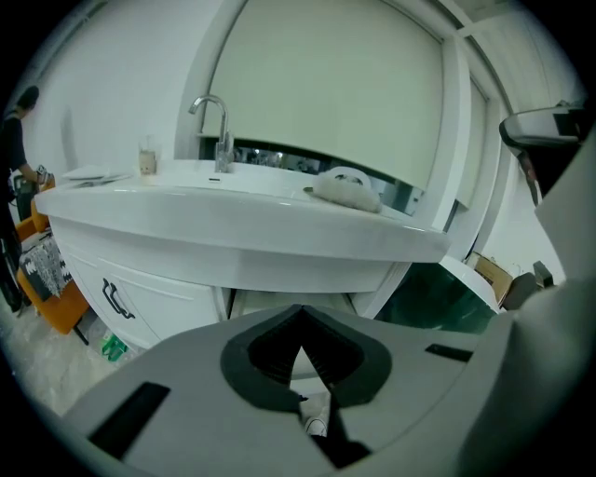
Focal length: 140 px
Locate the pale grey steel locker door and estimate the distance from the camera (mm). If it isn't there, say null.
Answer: null
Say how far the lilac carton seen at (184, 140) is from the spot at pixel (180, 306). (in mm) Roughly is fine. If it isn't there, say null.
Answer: null
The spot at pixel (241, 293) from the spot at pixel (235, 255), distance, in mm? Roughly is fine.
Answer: Just about 154 millimeters.
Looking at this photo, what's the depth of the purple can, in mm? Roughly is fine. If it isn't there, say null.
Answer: null
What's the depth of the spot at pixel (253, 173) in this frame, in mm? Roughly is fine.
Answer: The camera is 461 millimeters from the spot at pixel (253, 173).
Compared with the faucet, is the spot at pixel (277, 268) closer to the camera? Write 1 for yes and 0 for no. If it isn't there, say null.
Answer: 1
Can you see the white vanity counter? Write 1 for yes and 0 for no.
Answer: 1
